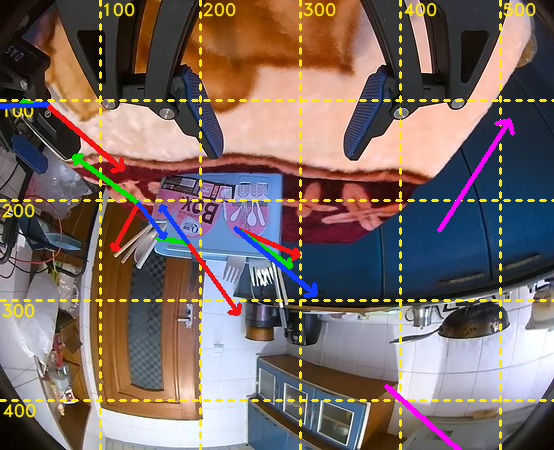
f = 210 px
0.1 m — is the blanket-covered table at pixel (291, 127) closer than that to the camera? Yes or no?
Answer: No.
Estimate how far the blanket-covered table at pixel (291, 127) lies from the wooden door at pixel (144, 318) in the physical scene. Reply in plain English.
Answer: Somewhere around 1.548 m.
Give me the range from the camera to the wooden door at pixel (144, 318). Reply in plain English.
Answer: The depth is 1.117 m.
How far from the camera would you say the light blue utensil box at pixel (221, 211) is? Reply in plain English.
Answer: The depth is 0.253 m.
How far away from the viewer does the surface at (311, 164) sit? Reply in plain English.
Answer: The surface at (311, 164) sits about 0.241 m away.
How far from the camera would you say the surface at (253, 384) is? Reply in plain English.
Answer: About 1.381 m.
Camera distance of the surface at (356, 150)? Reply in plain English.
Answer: Looks like 0.101 m.
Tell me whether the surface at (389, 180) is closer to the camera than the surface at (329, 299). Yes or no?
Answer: Yes.
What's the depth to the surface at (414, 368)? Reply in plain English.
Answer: I'd say 0.756 m.
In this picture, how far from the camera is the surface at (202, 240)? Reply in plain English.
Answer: About 0.241 m from the camera.
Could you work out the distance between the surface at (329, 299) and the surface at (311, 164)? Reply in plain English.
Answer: Just about 0.738 m.
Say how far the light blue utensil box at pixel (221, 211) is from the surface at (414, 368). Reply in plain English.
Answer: Best guess: 1.263 m.
